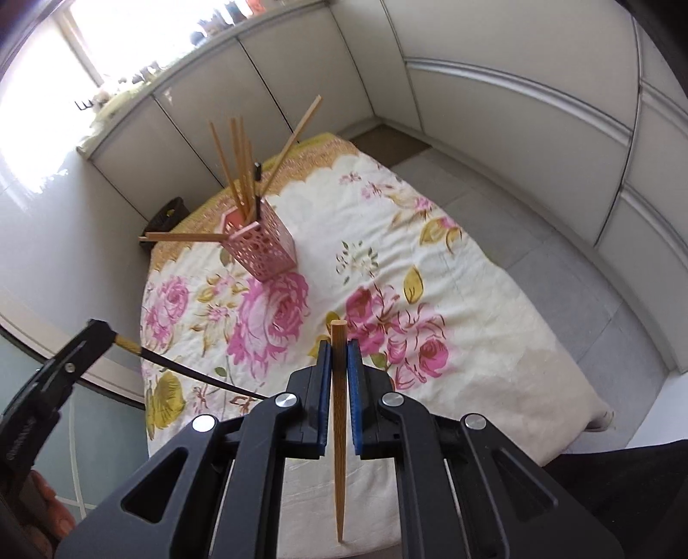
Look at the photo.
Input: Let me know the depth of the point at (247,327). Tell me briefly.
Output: The depth is 365 millimetres.
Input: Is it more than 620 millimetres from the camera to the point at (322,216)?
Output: no
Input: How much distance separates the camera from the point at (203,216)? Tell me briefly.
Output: Maybe 599 millimetres.
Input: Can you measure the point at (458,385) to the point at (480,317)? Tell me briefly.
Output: About 75 millimetres, straight-line.
